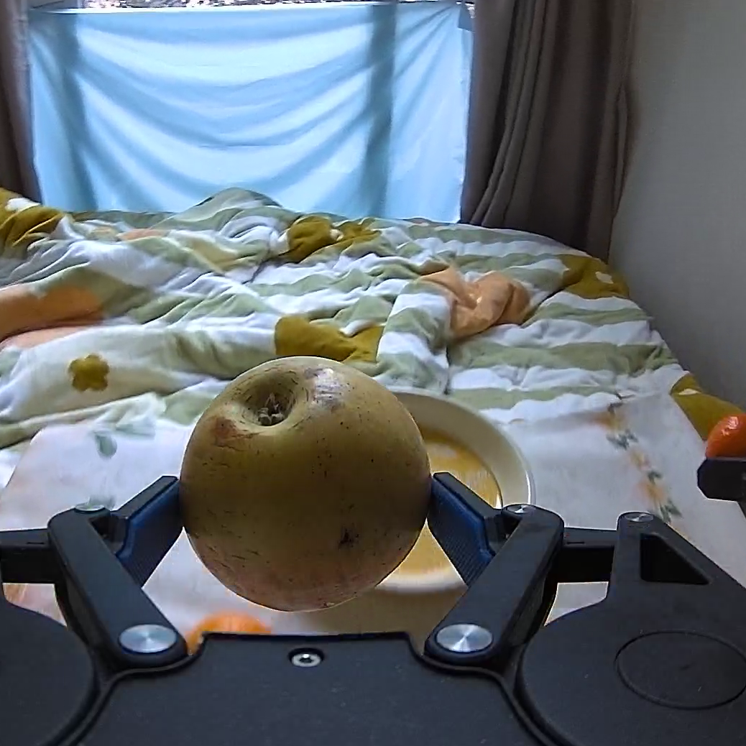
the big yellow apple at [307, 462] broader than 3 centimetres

Yes

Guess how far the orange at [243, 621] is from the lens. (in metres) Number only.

0.270

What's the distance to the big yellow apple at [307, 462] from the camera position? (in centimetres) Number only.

11.4

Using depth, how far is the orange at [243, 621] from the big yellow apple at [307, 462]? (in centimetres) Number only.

20.0

